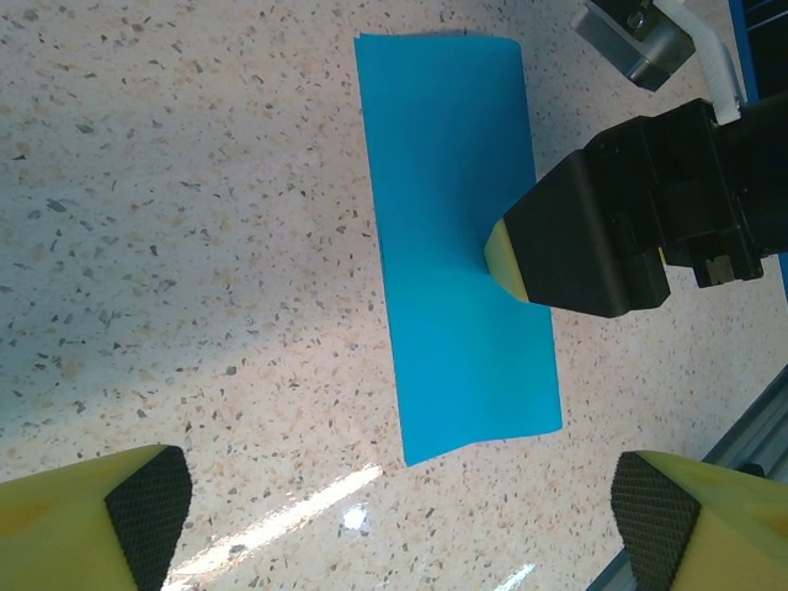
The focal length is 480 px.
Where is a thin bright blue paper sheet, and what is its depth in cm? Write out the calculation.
Pixel: (447, 129)
Endpoints: (436, 36), (484, 439)
Span in the image = √((484 - 436)² + (439 - 36)²) = 406 px
Physical span ≈ 20.2 cm
Depth = focal length · physical span / span in the image = 480 · 20.2 / 406 = 23.9 cm
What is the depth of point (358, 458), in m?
0.20
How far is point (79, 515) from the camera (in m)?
0.07
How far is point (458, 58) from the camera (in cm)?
24.5
